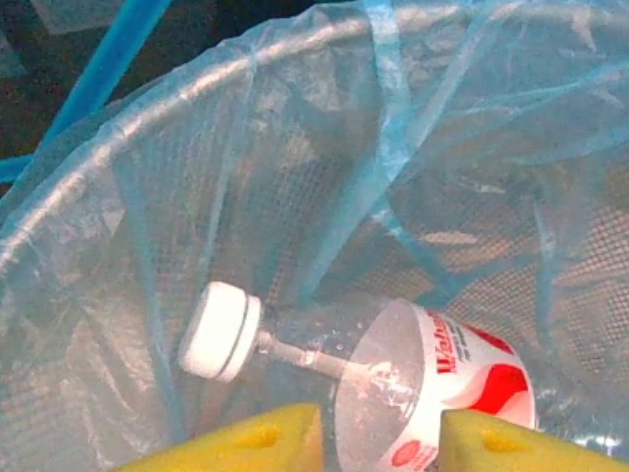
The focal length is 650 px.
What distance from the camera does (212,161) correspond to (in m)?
0.201

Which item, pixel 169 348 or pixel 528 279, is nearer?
pixel 169 348

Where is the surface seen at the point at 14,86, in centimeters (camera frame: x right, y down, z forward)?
(-15.4, -7.7, 34.0)

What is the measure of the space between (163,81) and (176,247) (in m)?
0.051

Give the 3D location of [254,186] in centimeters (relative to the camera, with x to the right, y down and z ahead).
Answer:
(-2.0, -1.7, 21.5)

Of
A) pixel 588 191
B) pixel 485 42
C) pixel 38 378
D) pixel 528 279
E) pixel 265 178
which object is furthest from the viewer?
pixel 528 279

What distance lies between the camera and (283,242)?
9.31 inches

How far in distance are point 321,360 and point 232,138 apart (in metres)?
0.083

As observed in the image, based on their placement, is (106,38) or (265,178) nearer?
(265,178)

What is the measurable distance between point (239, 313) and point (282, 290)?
0.026 metres

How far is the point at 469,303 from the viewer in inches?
11.67

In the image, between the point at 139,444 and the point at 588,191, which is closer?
the point at 139,444

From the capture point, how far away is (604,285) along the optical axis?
264mm

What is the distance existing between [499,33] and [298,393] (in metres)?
0.141

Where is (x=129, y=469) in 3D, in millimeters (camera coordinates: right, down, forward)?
(-20, 26, 74)

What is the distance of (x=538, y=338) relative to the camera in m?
0.296

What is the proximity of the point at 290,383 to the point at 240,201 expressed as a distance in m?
0.069

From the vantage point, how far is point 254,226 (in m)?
0.225

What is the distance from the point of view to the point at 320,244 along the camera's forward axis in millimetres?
240

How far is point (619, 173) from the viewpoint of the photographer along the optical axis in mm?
224

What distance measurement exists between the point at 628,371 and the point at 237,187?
0.190 metres

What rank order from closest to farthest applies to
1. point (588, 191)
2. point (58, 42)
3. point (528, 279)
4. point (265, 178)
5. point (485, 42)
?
point (485, 42)
point (265, 178)
point (588, 191)
point (528, 279)
point (58, 42)

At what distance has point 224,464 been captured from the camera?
0.074m
